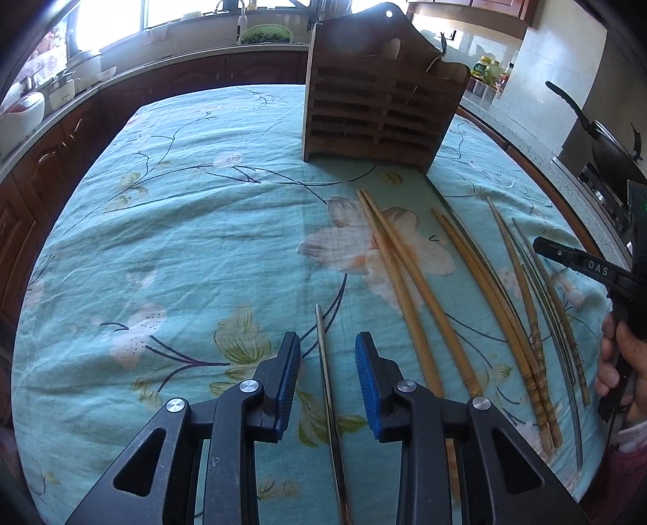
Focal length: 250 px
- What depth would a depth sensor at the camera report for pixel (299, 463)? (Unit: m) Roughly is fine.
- approx. 0.09 metres
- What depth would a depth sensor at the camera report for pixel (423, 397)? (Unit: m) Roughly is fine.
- approx. 0.07 metres
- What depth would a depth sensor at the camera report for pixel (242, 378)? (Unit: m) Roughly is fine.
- approx. 0.11 metres
